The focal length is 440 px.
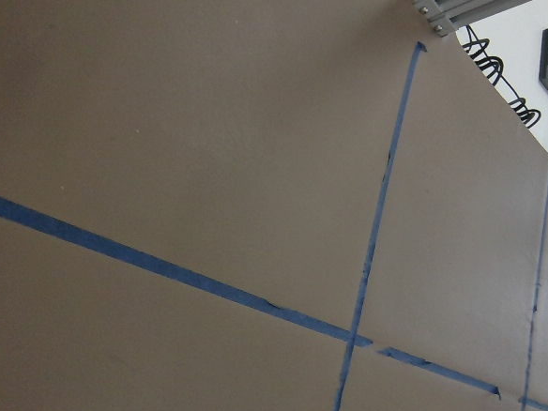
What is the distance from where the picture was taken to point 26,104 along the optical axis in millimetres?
254

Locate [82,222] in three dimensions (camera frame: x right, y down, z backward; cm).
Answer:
(-11.8, 1.1, -26.9)

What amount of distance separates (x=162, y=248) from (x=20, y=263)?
0.086 meters

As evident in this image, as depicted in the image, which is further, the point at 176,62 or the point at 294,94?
the point at 294,94

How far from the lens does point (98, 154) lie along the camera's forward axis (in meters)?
0.277

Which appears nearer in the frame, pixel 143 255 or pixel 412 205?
pixel 143 255

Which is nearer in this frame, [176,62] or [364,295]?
[176,62]

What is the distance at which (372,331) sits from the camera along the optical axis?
42.9 centimetres

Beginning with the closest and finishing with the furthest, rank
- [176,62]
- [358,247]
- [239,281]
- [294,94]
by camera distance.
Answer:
[176,62], [239,281], [294,94], [358,247]

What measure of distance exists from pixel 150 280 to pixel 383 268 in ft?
0.812

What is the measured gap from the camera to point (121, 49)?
0.290 meters

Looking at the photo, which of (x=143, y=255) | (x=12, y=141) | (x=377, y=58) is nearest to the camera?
(x=12, y=141)

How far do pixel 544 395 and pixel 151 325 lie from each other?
0.667 m

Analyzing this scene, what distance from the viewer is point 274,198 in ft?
1.190

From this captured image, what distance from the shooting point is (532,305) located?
662mm

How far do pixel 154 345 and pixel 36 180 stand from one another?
0.128 meters

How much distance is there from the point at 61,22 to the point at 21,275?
15.3 centimetres

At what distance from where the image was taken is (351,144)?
425 millimetres

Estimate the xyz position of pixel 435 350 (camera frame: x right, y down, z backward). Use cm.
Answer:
(18.5, 16.6, -49.4)

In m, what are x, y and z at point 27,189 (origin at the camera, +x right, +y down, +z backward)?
(-0.141, -0.009, -0.251)

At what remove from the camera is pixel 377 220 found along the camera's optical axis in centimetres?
44.4

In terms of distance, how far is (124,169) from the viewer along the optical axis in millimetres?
287

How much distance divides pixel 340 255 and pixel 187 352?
0.169m
